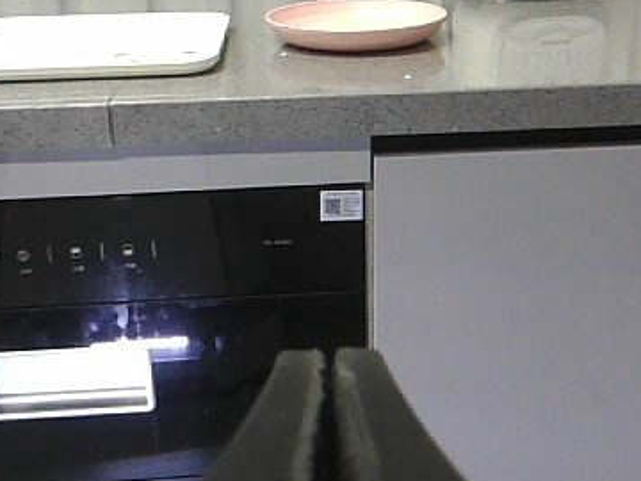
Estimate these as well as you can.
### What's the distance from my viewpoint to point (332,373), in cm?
10.9 centimeters.

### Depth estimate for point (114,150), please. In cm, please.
77.4 centimeters.

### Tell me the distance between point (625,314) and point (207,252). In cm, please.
40.9 centimeters.

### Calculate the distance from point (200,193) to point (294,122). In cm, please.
11.2 centimeters.

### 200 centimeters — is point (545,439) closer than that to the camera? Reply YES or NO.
YES.

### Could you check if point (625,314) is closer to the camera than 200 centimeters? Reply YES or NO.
YES.

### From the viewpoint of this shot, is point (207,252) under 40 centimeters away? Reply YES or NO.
NO.

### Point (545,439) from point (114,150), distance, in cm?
52.3 centimeters.

